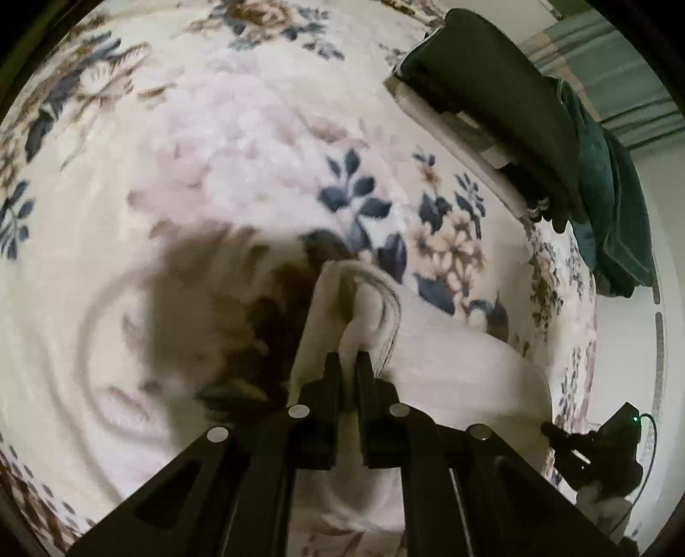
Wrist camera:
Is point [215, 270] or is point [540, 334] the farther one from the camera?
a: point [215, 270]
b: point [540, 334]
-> b: point [540, 334]
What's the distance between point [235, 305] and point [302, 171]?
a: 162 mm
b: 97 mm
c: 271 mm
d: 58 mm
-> b: 97 mm
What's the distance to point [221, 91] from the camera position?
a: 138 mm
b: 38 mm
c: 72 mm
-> a: 138 mm
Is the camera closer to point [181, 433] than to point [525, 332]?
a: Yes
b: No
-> a: Yes
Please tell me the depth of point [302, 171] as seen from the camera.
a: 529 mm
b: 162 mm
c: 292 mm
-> b: 162 mm
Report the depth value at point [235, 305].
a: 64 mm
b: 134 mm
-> b: 134 mm
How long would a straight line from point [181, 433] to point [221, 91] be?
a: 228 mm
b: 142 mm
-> a: 228 mm
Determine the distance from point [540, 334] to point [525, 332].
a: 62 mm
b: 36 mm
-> a: 62 mm
